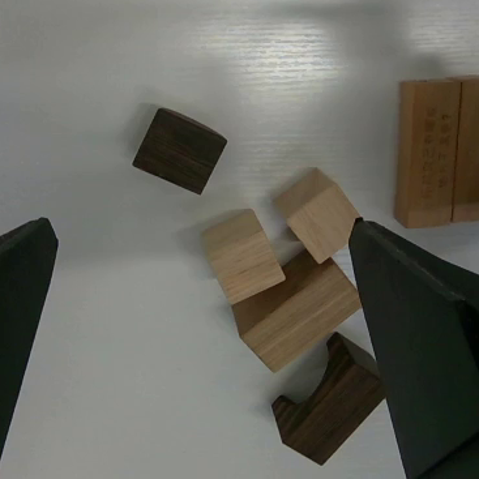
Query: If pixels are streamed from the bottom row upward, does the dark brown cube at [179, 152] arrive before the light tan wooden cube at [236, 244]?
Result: no
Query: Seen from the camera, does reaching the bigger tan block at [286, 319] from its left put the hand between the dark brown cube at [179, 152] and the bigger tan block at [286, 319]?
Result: yes
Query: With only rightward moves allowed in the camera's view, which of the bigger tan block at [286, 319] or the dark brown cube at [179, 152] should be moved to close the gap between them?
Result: the dark brown cube
